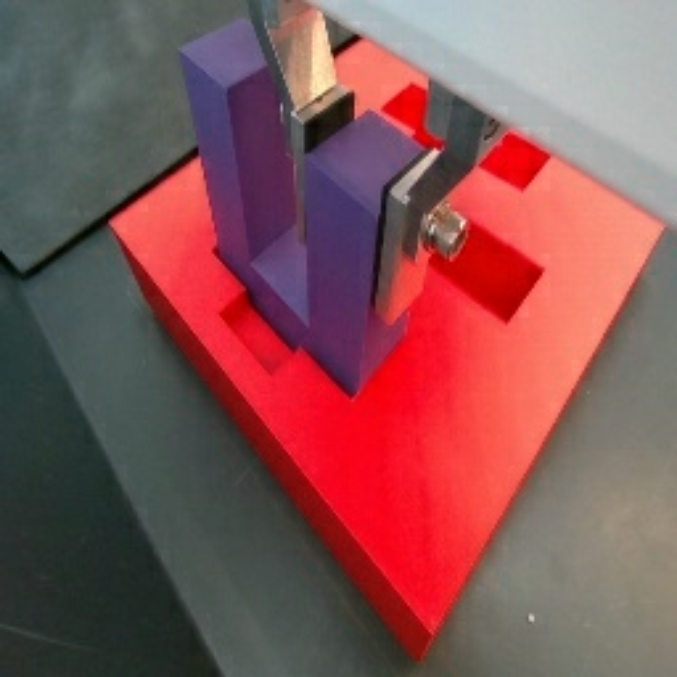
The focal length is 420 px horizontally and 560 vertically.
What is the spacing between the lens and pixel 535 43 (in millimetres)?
60

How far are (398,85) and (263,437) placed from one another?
0.208m

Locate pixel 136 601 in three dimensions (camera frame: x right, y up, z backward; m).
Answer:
(-0.078, -0.078, -0.164)

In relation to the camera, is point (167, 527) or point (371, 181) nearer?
point (371, 181)

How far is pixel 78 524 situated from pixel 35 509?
0.019 meters

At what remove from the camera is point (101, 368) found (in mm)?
258

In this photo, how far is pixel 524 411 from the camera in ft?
0.529

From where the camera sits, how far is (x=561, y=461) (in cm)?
20.6

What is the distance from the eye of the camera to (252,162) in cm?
17.4

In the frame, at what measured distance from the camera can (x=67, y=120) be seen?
0.314 m

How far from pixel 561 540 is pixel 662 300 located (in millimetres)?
143

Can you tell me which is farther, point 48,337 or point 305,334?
point 48,337

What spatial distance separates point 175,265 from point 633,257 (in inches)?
8.89

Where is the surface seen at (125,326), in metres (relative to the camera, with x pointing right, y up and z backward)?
(-0.136, 0.007, -0.274)

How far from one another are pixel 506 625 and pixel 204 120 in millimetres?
203

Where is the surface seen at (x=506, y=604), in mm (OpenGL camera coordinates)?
(76, -85, -177)

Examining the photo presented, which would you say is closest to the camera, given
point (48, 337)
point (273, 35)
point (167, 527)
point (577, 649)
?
point (273, 35)

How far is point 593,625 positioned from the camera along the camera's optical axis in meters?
0.171

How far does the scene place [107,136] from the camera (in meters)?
0.326

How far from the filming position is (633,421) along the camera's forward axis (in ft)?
0.698

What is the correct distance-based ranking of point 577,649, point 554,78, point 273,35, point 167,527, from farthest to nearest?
1. point 167,527
2. point 577,649
3. point 273,35
4. point 554,78

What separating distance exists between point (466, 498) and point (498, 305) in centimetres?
10.9
